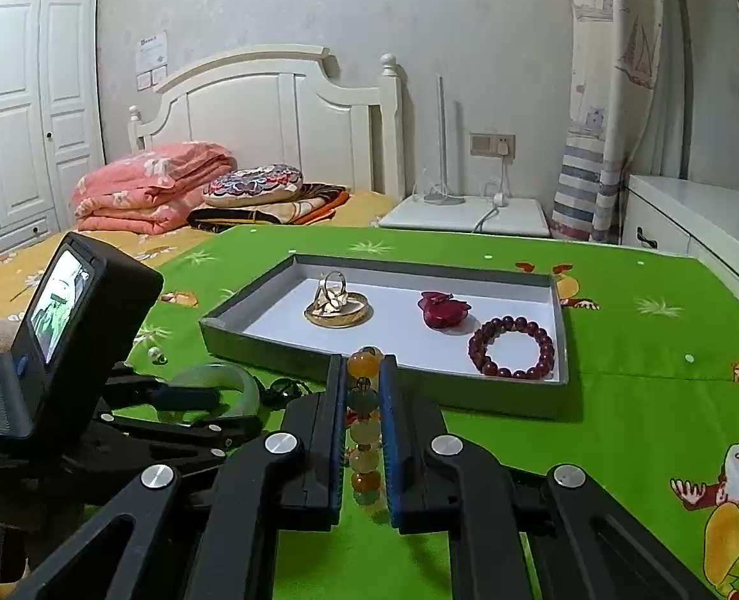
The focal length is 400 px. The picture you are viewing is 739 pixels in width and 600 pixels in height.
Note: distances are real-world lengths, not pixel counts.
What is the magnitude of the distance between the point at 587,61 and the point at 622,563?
1259 millimetres

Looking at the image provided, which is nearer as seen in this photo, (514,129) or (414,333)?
(414,333)

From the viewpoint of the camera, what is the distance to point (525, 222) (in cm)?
112.8

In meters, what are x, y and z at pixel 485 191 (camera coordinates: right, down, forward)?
(0.448, -0.412, 1.433)

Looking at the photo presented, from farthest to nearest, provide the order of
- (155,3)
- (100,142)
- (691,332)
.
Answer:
(100,142)
(155,3)
(691,332)

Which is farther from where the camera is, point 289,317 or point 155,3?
point 155,3

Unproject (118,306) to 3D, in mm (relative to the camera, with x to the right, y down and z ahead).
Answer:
(-94, 4, 127)

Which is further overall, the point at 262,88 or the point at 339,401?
the point at 262,88

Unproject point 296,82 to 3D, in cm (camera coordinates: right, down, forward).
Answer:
(-29.7, -88.6, 142.9)

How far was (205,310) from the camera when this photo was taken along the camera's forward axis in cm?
40.5

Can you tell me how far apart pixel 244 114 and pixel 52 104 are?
1.344 meters

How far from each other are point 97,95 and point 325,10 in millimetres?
1665

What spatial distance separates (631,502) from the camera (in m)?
0.165

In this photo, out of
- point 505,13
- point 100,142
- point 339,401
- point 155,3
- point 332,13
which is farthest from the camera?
point 100,142

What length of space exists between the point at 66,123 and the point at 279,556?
2608 millimetres

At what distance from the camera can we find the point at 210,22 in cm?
144.8

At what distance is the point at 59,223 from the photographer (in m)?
1.798

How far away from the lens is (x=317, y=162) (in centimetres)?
156.6

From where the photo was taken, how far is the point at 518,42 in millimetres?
1138

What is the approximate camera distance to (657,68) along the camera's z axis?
62.7cm

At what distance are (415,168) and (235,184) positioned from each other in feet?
2.268

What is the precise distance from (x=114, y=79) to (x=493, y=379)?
262.3 cm

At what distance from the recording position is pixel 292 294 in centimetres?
42.5
